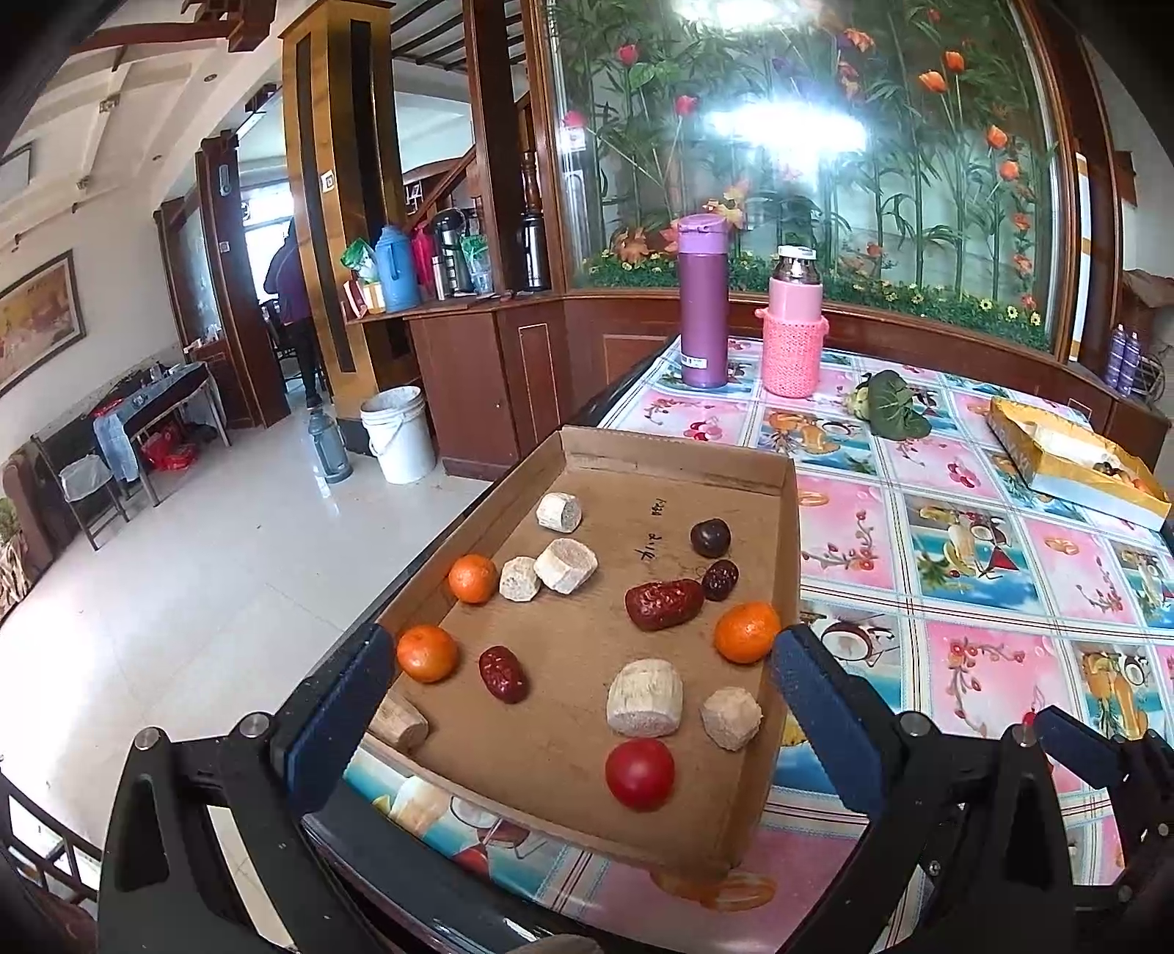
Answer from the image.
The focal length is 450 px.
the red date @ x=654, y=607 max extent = 0.044 m.
